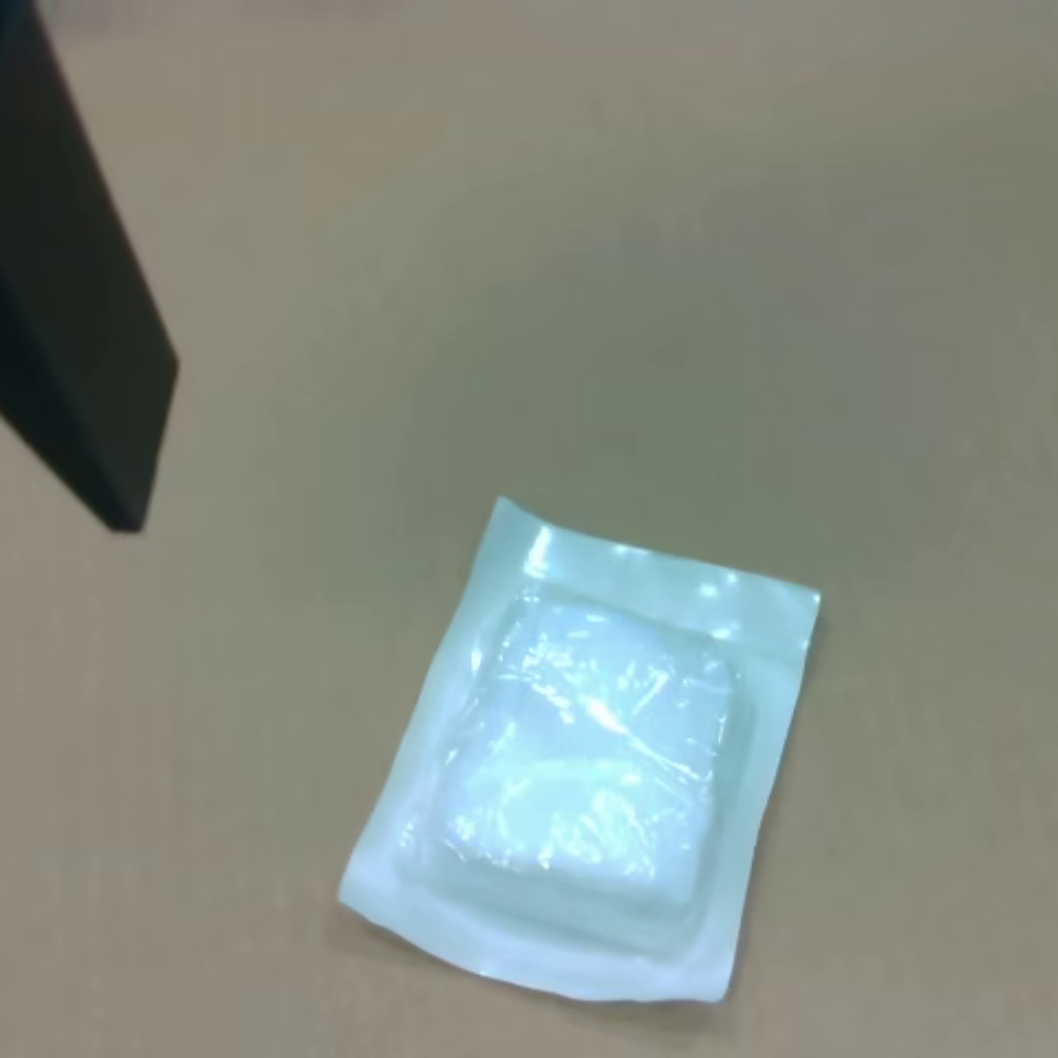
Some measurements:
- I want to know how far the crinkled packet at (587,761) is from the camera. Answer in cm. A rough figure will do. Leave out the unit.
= 23
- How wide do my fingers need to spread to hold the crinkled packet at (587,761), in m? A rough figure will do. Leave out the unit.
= 0.07
